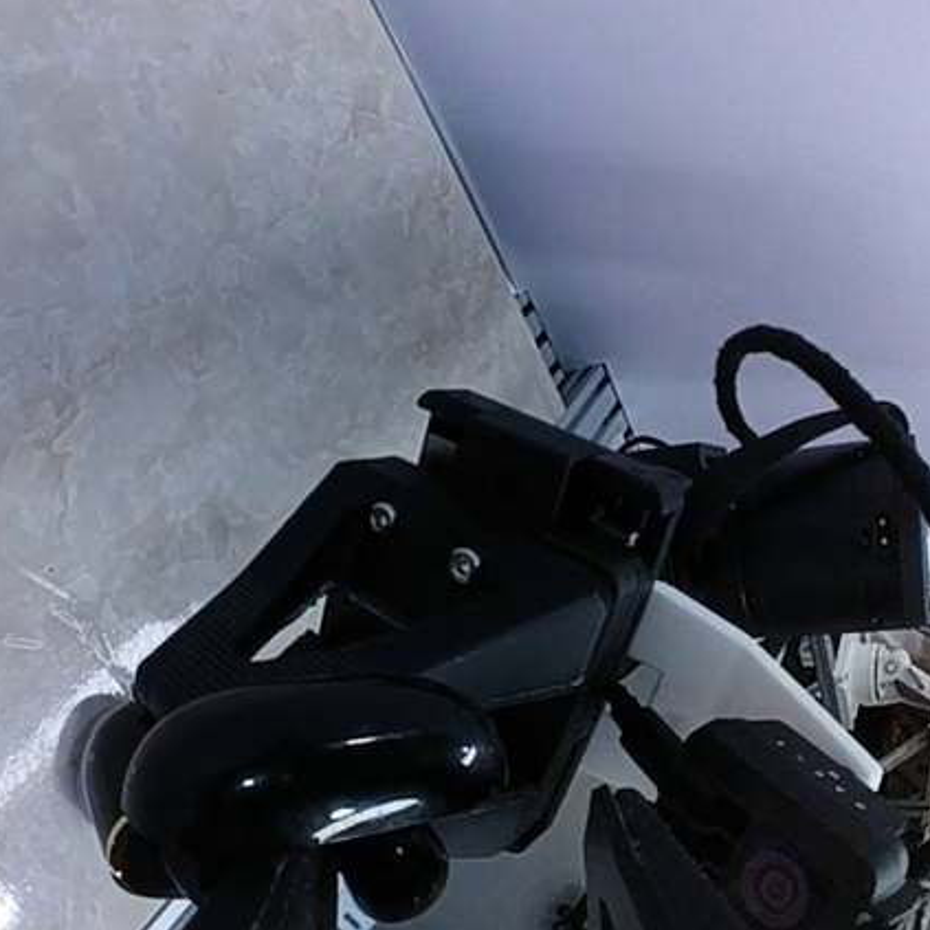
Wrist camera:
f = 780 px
Hit the glossy black rounded charging case at column 315, row 775 sideways toward the nearest side edge of the frame. Which way is that, left or right? Answer: Left
Say the glossy black rounded charging case at column 315, row 775 is blown leftward. Does it drift toward the edge or the middle of the image? Answer: The edge
